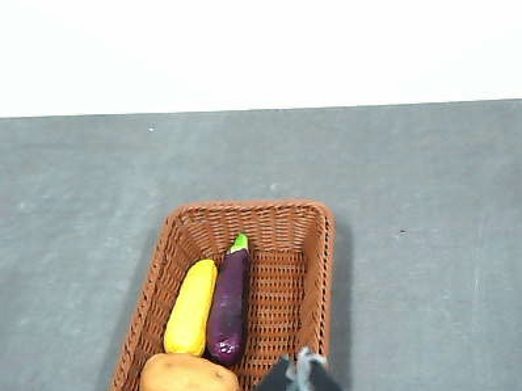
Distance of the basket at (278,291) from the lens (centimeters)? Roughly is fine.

approx. 65cm

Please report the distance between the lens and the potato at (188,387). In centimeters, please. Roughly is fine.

approx. 51cm

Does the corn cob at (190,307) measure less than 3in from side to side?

yes

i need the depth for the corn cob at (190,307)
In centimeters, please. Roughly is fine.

approx. 59cm

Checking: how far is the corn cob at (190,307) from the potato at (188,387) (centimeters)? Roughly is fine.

approx. 10cm

